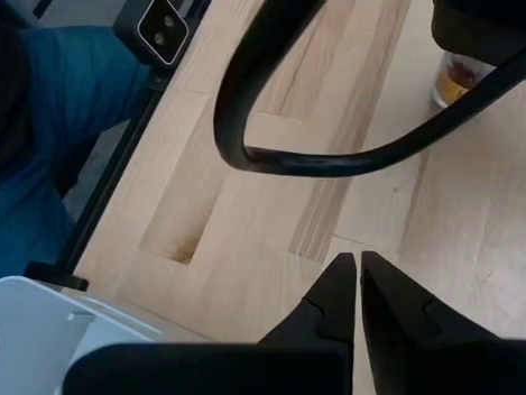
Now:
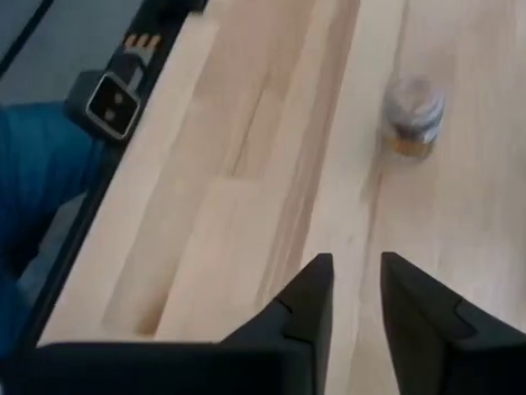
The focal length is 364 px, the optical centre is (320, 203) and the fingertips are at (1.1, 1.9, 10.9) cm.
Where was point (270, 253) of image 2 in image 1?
[312, 194]
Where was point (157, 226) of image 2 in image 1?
[198, 159]
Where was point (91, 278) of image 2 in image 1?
[130, 206]
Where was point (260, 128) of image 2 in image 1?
[311, 67]
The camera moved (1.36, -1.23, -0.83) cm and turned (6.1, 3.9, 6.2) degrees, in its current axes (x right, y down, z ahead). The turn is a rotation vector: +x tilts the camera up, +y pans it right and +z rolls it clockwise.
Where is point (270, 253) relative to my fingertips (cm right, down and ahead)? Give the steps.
In image 1: (312, 194)
Lens distortion: small
Corrected for the turn = (312, 194) rotated by (-6.1, -3.9, -6.2) degrees = (288, 235)
Shift in x = 288 - 270 = 18 px
Pixels from centre = 288 - 320 = -32 px
Depth = (focal length · move right - pixels from centre · move ahead) / shift = (364 · 1.36 - (-32) · (-0.83)) / 18 = (495.04 - 26.56) / 18 = 468.48 / 18 = 26.0 cm
Right of the camera = (x - centre x) · depth / focal length = (270 - 320) · 26.0 / 364 = -3.6 cm
Down from the camera = (y - centre y) · depth / focal length = (253 - 203) · 26.0 / 364 = 3.6 cm
Offset = (right, down, depth) - fingertips = (-3.6, 3.6, 26.0) - (1.1, 1.9, 10.9) = (-4.7, 1.7, 15.1) cm
Would the fingertips close on that exact spot? no
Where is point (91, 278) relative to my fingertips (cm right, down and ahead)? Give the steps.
In image 1: (130, 206)
Lens distortion: small, but the point shifts too little to triangulate reliably
Depth ≈ 28.2 cm
Right of the camera ≈ -18.0 cm
Down from the camera ≈ 5.9 cm
Offset = (right, down, depth) - fingertips = (-18.0, 5.9, 28.2) - (1.1, 1.9, 10.9) = (-19.1, 4.0, 17.3) cm
Would the fingertips close on that exact spot? no
